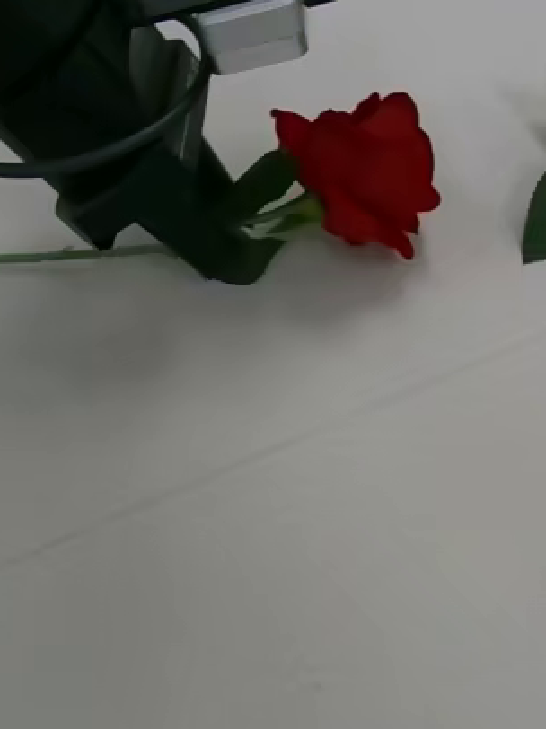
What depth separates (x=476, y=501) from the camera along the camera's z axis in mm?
309

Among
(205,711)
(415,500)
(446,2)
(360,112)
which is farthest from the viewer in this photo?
(446,2)

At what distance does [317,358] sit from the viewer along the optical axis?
1.172 feet

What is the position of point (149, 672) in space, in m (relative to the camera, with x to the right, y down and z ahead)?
(-0.051, 0.128, 0.286)

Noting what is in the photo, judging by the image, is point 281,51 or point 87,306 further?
point 87,306

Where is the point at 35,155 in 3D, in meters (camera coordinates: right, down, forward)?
(-0.097, -0.085, 0.294)

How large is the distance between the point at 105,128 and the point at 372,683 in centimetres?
24.6

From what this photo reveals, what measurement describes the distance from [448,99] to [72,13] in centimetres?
25.5

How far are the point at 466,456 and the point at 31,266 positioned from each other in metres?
0.263

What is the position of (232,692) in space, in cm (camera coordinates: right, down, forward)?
(-1.6, 13.3, 27.8)

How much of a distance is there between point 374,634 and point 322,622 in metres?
0.022

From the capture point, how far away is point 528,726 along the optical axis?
0.850 feet

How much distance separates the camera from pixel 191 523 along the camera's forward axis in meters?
0.318

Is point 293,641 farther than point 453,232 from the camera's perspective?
No

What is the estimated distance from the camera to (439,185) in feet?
1.341

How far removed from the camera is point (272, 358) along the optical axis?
36.0 cm

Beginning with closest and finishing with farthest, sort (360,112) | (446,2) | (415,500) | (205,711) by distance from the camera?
(205,711) → (415,500) → (360,112) → (446,2)

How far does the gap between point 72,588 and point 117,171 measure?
18.1 cm

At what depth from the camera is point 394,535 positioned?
11.99 inches

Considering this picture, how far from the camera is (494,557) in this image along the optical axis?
11.60 inches

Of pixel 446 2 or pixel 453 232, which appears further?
pixel 446 2

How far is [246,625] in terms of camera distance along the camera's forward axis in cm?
29.1

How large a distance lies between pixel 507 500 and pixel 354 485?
68 mm
